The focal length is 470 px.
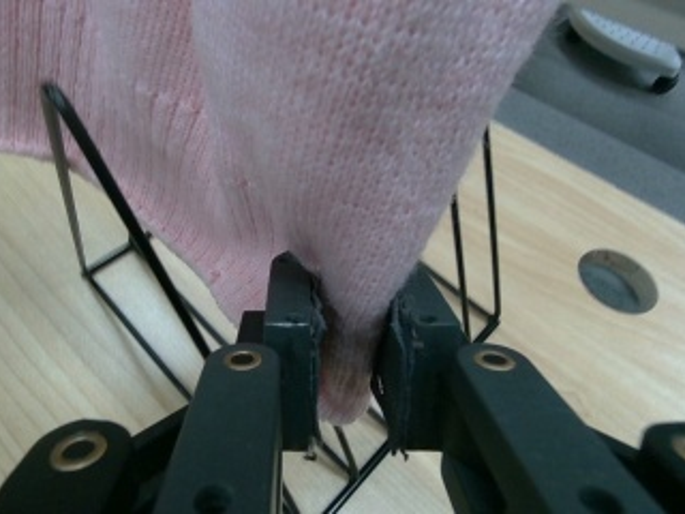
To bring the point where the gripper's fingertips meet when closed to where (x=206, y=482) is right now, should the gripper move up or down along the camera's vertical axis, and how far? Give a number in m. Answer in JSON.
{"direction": "down", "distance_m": 0.017}

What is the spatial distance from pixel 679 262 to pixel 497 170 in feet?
0.438

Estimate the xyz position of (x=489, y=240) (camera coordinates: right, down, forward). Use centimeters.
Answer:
(9.7, -1.1, 32.1)

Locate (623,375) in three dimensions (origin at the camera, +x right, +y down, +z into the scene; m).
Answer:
(0.158, 0.067, 0.276)

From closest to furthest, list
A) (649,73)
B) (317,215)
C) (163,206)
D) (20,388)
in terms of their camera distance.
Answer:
(317,215) < (163,206) < (20,388) < (649,73)

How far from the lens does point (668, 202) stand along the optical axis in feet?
4.094

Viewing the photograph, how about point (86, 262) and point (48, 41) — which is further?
point (86, 262)

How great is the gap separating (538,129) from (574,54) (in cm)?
46.8

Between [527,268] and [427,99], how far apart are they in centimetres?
27.0

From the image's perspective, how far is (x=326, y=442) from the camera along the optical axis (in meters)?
0.230

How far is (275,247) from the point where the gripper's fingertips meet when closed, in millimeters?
18

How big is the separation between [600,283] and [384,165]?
29.4 cm

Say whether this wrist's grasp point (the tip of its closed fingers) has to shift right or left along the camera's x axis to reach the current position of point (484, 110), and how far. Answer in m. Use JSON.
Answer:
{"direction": "right", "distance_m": 0.021}

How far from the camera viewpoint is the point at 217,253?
0.464ft

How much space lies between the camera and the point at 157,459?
6.4cm

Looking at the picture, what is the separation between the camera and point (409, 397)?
80mm

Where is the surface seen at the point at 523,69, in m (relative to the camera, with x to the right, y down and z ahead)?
(0.577, -0.603, 1.543)

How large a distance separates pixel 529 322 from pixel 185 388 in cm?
20.2

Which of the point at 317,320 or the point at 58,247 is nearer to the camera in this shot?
the point at 317,320

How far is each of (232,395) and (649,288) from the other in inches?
13.15

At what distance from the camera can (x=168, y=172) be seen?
5.08 inches

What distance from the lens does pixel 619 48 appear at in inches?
59.30

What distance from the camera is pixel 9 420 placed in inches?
8.41

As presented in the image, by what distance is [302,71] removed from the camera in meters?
0.068

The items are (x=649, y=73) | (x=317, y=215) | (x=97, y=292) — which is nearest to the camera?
(x=317, y=215)

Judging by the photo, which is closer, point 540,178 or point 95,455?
point 95,455

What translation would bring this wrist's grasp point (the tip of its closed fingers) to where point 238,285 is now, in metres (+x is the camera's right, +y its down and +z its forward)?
(-0.031, 0.002, 0.028)
